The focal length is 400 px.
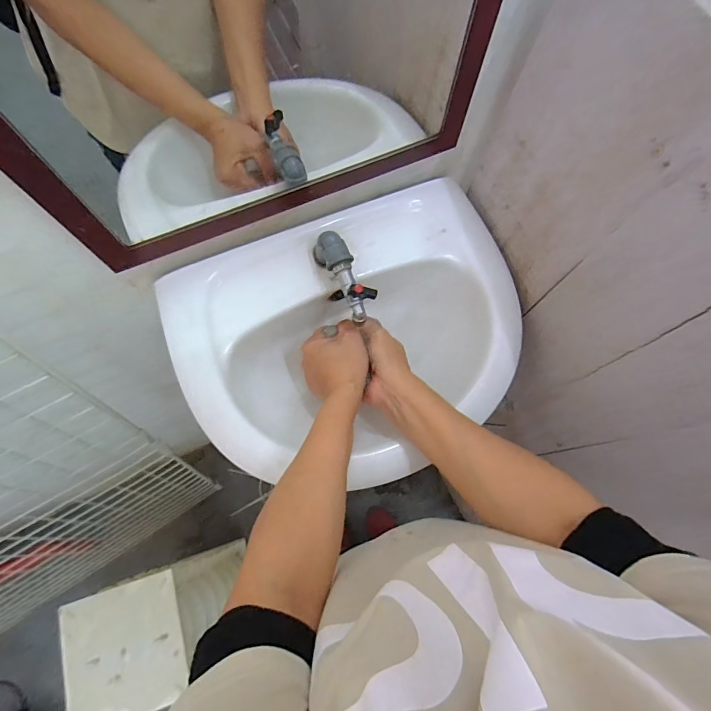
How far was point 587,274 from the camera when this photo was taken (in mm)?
431

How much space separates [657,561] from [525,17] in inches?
18.67

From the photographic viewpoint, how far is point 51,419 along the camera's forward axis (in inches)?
18.69

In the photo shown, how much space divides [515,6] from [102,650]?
1.110m

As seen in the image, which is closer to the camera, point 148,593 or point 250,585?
point 250,585

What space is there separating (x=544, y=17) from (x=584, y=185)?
0.155 metres

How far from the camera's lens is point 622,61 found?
0.322 meters

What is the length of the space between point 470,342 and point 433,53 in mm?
388

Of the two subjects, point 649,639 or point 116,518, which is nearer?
point 649,639

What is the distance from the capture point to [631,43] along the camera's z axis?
312 mm

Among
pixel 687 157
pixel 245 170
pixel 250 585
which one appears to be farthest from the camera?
pixel 245 170

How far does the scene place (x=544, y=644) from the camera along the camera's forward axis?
0.555 ft

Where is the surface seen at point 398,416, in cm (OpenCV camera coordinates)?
(4.9, 6.9, 45.6)

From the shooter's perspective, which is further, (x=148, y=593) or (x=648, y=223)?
(x=148, y=593)

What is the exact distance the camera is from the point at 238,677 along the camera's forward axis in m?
0.204

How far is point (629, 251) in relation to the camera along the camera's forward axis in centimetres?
37.8

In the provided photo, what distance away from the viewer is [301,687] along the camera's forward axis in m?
0.218

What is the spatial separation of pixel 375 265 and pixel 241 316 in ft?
0.590

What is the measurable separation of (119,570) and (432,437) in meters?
1.327

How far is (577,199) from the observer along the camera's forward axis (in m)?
0.408

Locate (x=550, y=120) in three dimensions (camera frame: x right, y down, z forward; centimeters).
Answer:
(19.5, -23.5, 40.3)

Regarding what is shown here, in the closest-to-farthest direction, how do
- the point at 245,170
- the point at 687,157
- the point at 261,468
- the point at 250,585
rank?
the point at 250,585 → the point at 687,157 → the point at 261,468 → the point at 245,170

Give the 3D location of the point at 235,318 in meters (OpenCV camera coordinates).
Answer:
(-0.143, -0.044, 0.480)
